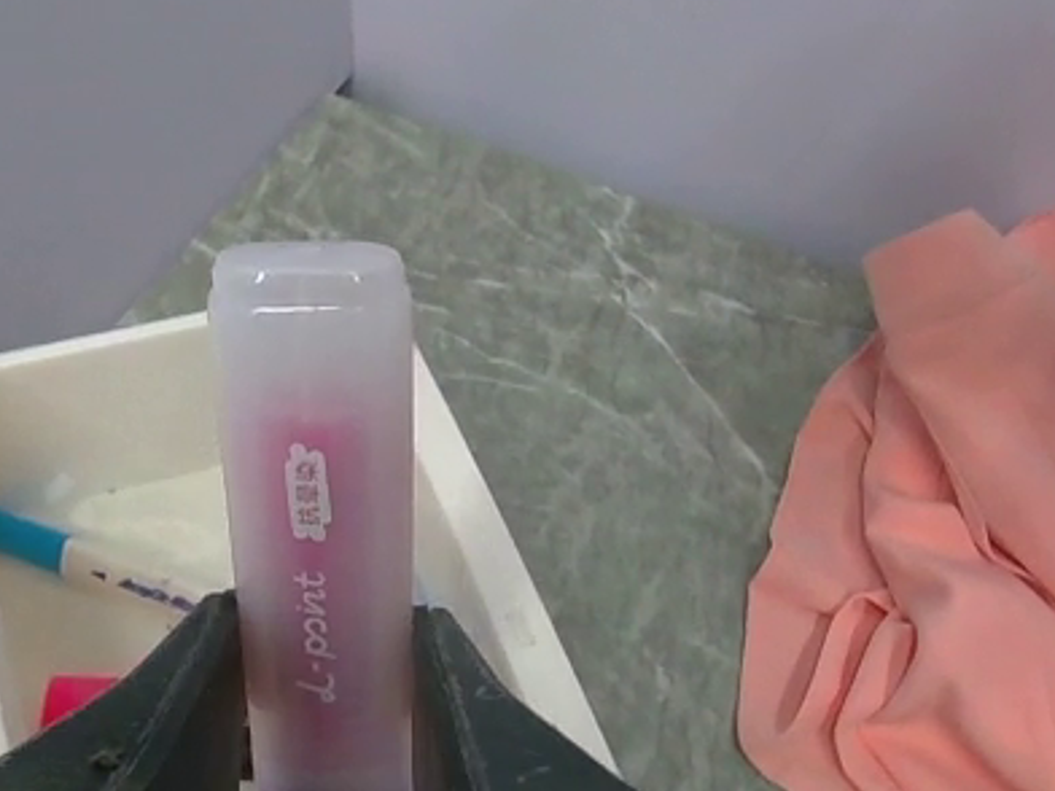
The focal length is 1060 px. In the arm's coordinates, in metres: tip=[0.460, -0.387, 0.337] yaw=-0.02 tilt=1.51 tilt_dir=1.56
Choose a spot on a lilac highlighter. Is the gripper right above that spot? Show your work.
Lilac highlighter: at (313, 509)
Spot straight below the gripper: (334, 626)
Gap right in the picture ~ -0.001 m
Gap up in the picture ~ 0.001 m
Picture right, in the arm's axes = (cos(yaw), sin(yaw)) = (cos(-0.02), sin(-0.02)) = (1.000, -0.020)
Picture up, in the arm's axes = (-sin(yaw), cos(yaw)) = (0.020, 1.000)
Move = gap right * picture right + gap up * picture up = -0.001 * (1.000, -0.020) + 0.001 * (0.020, 1.000) = (-0.001, 0.001) m
New position = tip + move = (0.460, -0.387) + (-0.001, 0.001) = (0.459, -0.386) m
Distance to move = sqrt((-0.001)**2 + 0.001**2) = 0.001 m
Lined up (within 0.02 m)? 0.001 < 0.02, so yes
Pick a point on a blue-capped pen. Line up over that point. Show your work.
Blue-capped pen: at (71, 550)
Spot straight below the gripper: (334, 626)
Gap right in the picture ~ -0.092 m
Gap up in the picture ~ 0.102 m
Picture right, in the arm's axes = (cos(yaw), sin(yaw)) = (cos(-0.02), sin(-0.02)) = (1.000, -0.020)
Picture up, in the arm's axes = (-sin(yaw), cos(yaw)) = (0.020, 1.000)
Move = gap right * picture right + gap up * picture up = -0.092 * (1.000, -0.020) + 0.102 * (0.020, 1.000) = (-0.090, 0.104) m
New position = tip + move = (0.460, -0.387) + (-0.090, 0.104) = (0.370, -0.283) m
Distance to move = sqrt((-0.090)**2 + 0.104**2) = 0.138 m
Lined up to begin with (within 0.02 m)? 0.138 >= 0.02, so no
